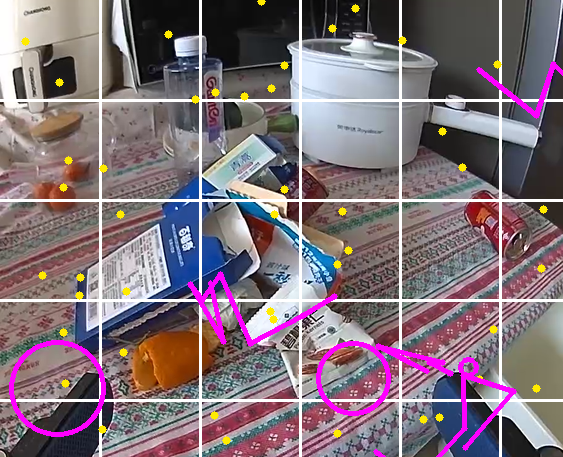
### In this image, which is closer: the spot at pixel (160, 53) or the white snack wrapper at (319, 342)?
The white snack wrapper at (319, 342).

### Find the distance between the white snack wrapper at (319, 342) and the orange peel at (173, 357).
0.122 m.

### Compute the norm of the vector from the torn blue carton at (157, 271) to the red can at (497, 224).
0.374 m.

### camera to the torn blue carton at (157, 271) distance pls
0.307 m.

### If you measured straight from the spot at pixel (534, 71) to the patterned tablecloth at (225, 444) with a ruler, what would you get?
0.719 m.

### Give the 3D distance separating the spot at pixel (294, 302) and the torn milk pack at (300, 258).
0.059 m.

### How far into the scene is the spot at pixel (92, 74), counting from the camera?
0.627 m.

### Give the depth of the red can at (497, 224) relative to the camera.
0.401 m.

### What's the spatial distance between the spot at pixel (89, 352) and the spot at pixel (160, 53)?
0.487 m.

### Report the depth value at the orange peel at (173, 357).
0.272 m.

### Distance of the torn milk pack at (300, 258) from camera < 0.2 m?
No.

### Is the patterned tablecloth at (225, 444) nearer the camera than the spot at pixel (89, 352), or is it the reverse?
The patterned tablecloth at (225, 444).

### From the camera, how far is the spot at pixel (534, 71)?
0.526 m.

